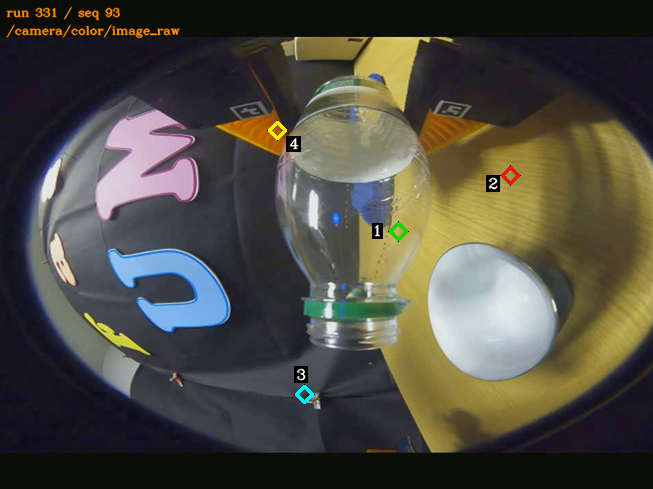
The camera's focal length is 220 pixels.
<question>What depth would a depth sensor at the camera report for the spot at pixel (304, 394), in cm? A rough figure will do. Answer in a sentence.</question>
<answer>The range from the camera to the spot at pixel (304, 394) is 47 centimetres.</answer>
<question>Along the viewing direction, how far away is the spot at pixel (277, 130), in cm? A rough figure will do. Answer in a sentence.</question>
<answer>From the viewpoint of this photo, the spot at pixel (277, 130) is 10 centimetres away.</answer>
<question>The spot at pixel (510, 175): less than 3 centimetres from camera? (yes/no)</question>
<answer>No</answer>
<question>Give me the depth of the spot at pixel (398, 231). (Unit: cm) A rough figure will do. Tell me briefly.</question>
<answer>The depth at the spot at pixel (398, 231) is 8 centimetres.</answer>
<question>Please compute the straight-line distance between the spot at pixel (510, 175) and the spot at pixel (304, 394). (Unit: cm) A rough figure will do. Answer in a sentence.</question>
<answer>The distance from the spot at pixel (510, 175) to the spot at pixel (304, 394) is 67 centimetres.</answer>
